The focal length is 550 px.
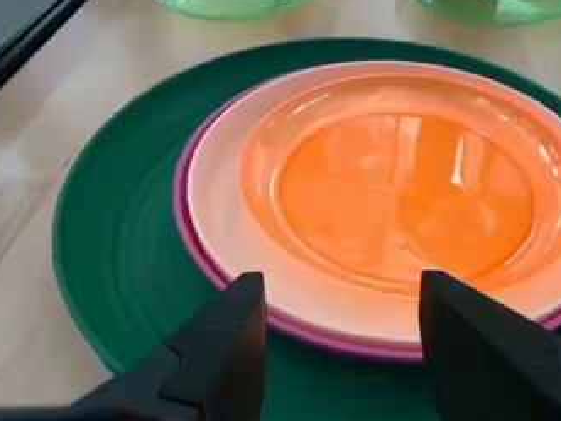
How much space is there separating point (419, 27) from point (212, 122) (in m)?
0.229

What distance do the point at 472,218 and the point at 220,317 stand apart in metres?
0.184

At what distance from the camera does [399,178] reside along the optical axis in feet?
0.861

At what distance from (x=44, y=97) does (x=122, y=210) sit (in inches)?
6.56

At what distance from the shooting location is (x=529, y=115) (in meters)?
0.264

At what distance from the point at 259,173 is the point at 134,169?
0.226ft

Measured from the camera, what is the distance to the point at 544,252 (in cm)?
21.6

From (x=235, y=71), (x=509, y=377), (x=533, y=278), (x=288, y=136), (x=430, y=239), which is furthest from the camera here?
(x=235, y=71)

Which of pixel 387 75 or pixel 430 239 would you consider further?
pixel 387 75

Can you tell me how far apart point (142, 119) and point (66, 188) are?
0.207ft

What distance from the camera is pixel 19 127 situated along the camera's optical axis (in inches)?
14.12

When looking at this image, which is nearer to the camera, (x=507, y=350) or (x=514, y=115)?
(x=507, y=350)

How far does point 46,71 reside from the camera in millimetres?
411

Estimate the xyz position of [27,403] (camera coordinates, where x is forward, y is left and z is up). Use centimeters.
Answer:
(21.7, 9.9, -7.5)

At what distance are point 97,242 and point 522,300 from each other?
17.5 centimetres

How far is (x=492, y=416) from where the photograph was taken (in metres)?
0.076

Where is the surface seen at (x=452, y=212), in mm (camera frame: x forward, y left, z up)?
(248, -76, -1)

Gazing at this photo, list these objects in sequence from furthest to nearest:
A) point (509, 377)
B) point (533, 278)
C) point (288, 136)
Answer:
point (288, 136) → point (533, 278) → point (509, 377)

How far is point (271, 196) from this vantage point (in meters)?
0.247

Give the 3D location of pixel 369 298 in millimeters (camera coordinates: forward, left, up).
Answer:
(202, -32, -32)

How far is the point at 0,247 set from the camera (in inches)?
11.00

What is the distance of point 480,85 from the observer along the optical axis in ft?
0.906
